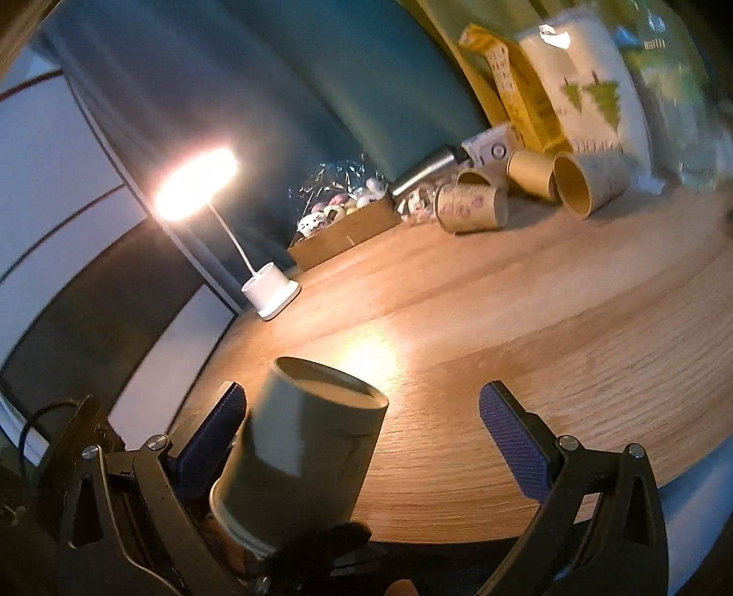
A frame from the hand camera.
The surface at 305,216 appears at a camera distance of 24 in.
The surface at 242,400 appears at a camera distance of 4 in.
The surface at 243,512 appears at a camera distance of 3 in.
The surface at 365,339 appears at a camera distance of 13 in.
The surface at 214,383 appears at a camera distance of 19 in.
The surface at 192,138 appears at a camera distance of 20 in.
